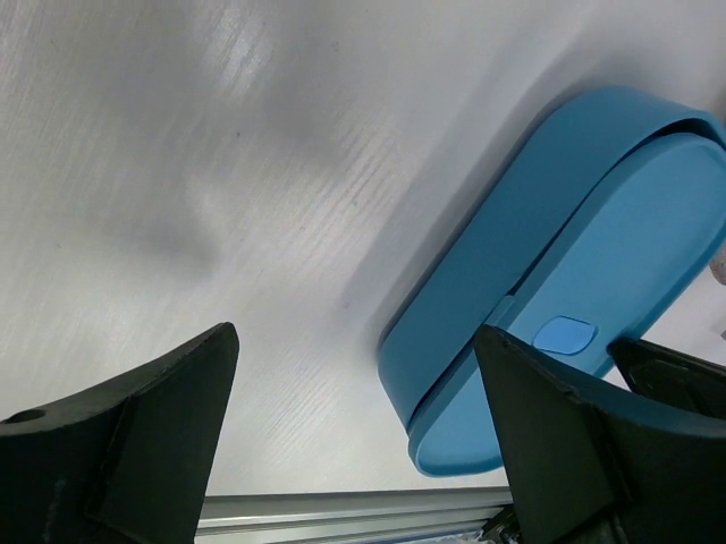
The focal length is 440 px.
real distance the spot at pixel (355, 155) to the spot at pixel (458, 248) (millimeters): 64
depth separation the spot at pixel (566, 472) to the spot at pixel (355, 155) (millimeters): 71
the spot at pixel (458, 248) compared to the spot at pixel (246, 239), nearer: spot at pixel (246, 239)
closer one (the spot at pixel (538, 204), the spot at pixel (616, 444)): spot at pixel (616, 444)
